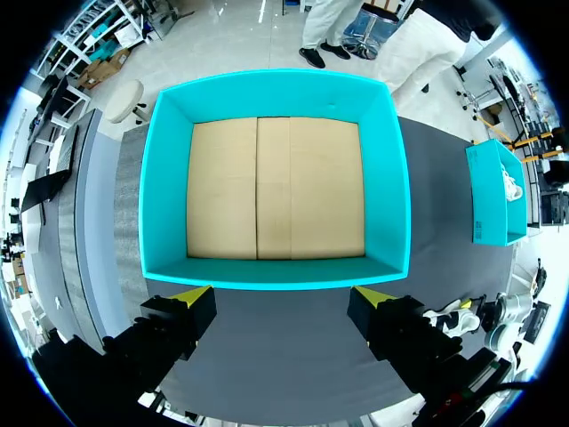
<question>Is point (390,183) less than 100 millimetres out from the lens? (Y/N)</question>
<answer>N</answer>
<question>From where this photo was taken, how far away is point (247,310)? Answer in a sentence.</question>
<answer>By my estimate, point (247,310) is 348 millimetres from the camera.</answer>
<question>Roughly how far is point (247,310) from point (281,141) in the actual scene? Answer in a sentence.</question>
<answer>Measured in 3D, the distance from point (247,310) to point (281,141) is 346 millimetres.</answer>
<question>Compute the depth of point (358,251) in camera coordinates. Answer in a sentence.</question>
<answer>Point (358,251) sits 347 millimetres from the camera.</answer>
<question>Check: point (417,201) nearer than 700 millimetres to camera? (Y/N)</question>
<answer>Y</answer>
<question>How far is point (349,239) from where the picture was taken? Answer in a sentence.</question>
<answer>Relative to the camera, point (349,239) sits at a depth of 347 millimetres.</answer>
